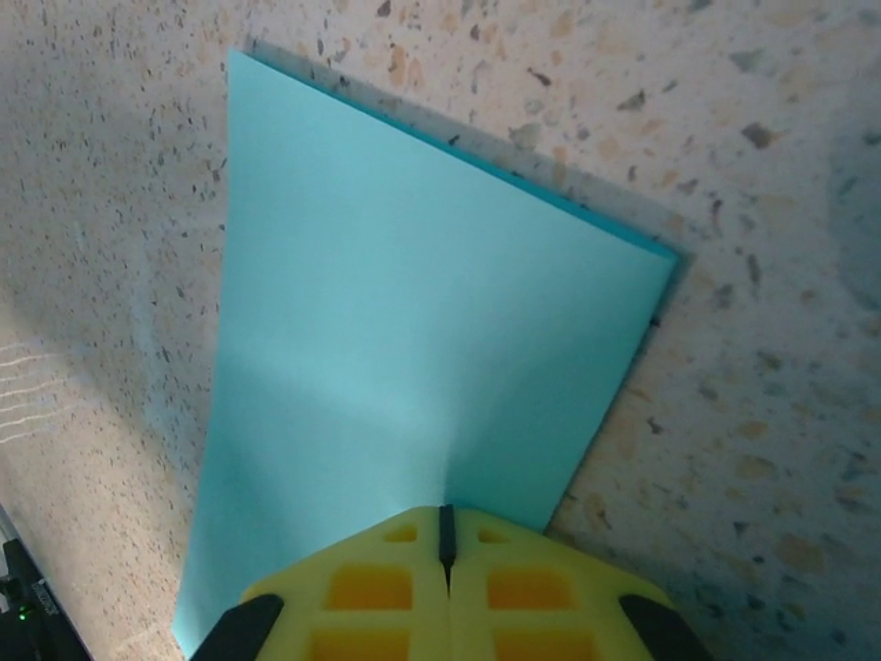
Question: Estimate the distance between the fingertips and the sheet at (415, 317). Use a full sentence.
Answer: The gap between the jaw tips and the sheet at (415, 317) is about 1.5 in.

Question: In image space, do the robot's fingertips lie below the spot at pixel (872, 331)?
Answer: Yes.

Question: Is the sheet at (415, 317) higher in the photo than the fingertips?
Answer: Yes.

